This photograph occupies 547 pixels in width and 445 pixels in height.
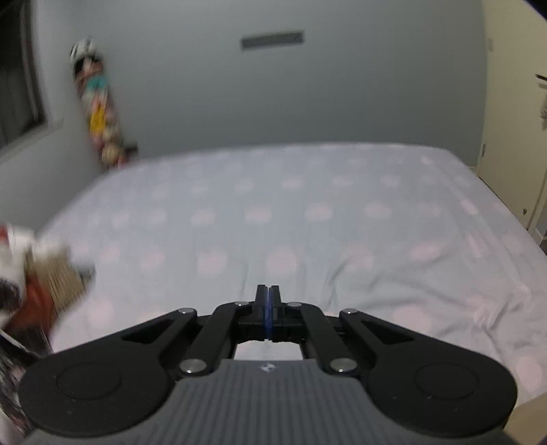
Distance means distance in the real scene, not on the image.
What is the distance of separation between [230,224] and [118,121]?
1472mm

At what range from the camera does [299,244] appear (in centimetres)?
50.6

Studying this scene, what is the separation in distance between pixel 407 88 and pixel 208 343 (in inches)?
61.67

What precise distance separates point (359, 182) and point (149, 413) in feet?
2.279

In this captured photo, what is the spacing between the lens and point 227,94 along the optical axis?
1.307m

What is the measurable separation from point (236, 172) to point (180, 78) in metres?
0.955

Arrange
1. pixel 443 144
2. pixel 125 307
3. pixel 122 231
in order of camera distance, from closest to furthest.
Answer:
1. pixel 125 307
2. pixel 122 231
3. pixel 443 144

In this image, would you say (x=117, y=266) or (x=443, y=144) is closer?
(x=117, y=266)

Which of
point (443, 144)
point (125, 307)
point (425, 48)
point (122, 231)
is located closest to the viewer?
point (125, 307)

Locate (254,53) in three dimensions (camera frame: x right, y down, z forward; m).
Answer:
(-0.082, -0.975, 1.159)

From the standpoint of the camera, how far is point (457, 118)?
1.154m

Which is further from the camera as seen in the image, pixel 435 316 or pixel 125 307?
pixel 125 307

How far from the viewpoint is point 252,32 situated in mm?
1089

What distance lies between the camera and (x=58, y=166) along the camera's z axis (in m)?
1.070

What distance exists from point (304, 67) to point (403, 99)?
0.589 meters

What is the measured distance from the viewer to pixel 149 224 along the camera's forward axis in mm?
636

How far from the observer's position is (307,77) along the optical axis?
1.202 m

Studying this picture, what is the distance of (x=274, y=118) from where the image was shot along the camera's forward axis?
136.0 centimetres

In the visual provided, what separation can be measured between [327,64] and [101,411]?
1.493 metres

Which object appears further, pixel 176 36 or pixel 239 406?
pixel 176 36

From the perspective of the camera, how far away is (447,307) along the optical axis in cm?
33.6

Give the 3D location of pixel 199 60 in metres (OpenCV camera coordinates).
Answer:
(-0.404, -0.986, 1.191)

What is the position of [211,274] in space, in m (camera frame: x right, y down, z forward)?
(-0.110, 0.081, 0.473)
